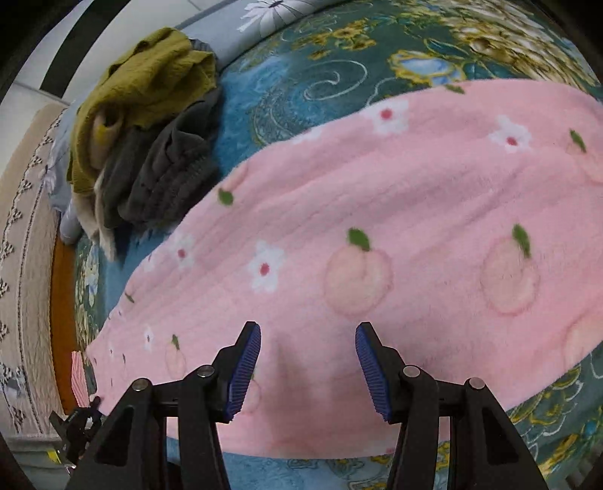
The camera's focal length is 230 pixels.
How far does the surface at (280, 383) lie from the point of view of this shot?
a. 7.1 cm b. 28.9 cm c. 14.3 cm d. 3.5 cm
c
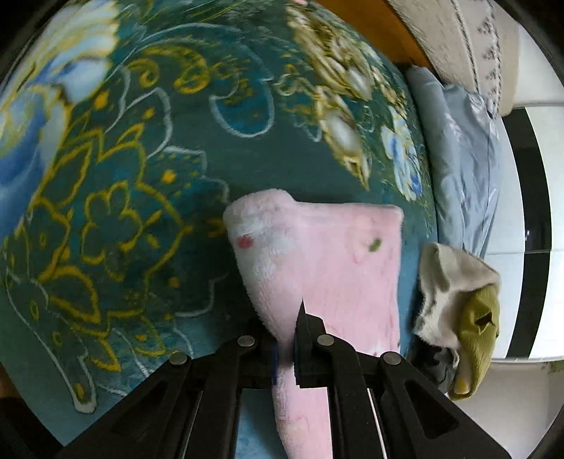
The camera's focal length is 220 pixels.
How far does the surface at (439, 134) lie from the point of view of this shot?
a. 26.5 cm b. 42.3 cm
b
